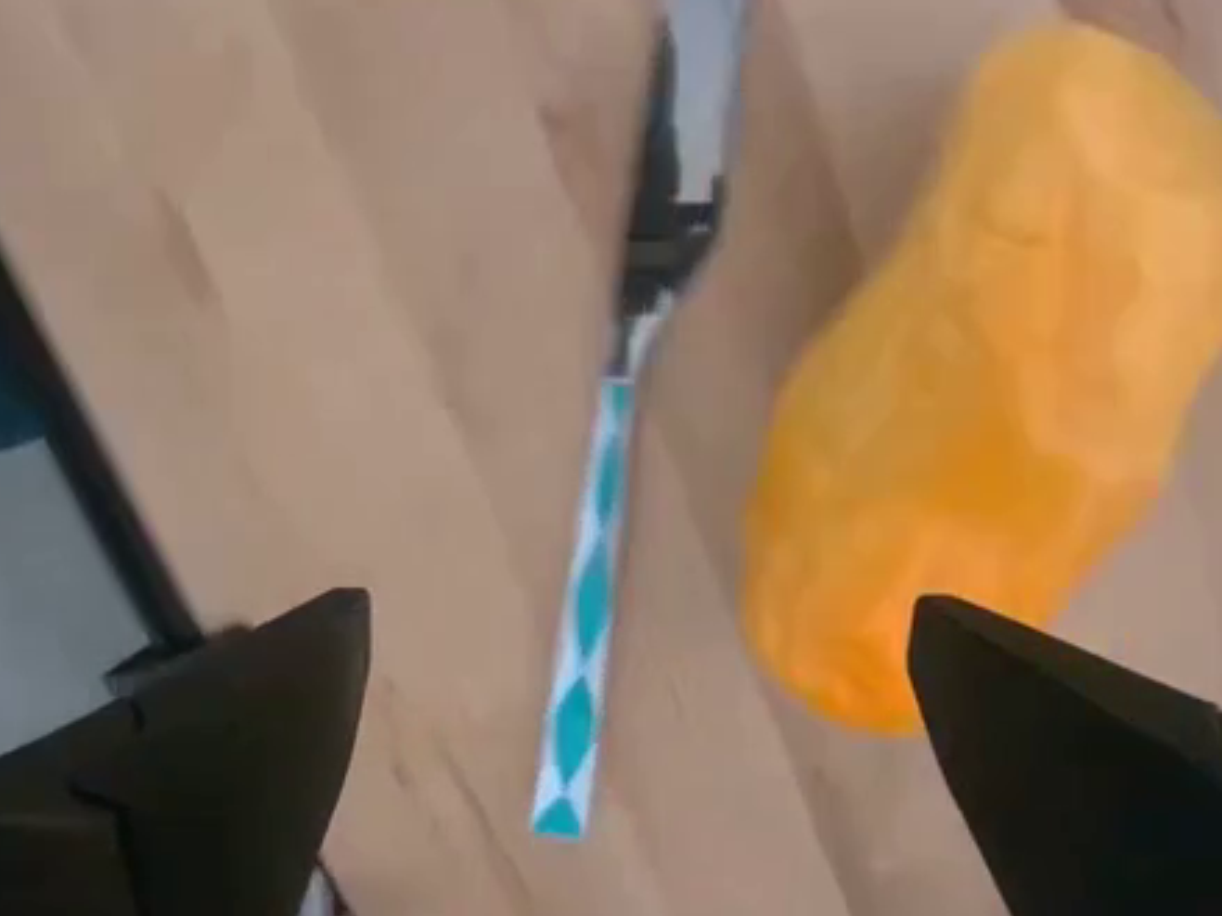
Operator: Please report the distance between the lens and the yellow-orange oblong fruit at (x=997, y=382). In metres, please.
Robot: 0.131
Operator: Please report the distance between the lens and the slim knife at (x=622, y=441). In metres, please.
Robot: 0.195
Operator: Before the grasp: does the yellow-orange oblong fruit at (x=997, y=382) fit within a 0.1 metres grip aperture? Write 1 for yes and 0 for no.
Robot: 1
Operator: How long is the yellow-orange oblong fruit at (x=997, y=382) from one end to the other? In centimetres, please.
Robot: 10.9
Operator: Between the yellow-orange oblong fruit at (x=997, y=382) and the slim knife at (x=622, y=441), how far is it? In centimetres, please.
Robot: 8.2
